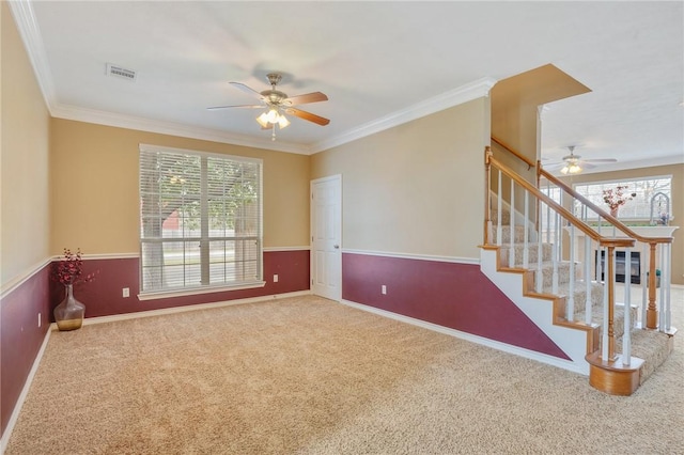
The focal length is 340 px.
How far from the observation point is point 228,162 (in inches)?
208

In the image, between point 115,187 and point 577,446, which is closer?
point 577,446

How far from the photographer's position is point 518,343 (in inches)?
126

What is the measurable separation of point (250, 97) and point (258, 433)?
3.20 meters

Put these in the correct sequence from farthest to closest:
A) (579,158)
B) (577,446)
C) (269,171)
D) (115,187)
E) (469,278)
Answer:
(579,158) → (269,171) → (115,187) → (469,278) → (577,446)

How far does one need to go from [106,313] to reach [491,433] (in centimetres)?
447

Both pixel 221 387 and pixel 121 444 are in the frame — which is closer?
pixel 121 444

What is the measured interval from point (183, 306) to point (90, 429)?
2929mm

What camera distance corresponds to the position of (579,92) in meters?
3.71

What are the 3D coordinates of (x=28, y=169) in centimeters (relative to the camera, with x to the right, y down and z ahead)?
(-248, -46, 272)

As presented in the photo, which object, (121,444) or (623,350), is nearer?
(121,444)

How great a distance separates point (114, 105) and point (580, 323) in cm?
527

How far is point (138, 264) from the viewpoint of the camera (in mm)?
4559

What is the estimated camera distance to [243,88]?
287 centimetres

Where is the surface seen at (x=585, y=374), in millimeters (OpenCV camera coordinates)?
(1936, 1170, 2742)

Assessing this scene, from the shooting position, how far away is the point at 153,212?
4660mm

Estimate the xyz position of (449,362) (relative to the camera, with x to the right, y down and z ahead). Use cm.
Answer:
(94, 118, 300)

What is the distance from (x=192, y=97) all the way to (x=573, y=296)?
422 cm

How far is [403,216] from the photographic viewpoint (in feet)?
14.2

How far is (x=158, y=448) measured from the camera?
1.85m

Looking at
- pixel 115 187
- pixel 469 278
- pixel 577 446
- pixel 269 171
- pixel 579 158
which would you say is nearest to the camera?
pixel 577 446

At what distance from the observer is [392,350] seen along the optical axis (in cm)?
329

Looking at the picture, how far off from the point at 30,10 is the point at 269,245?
3928 mm
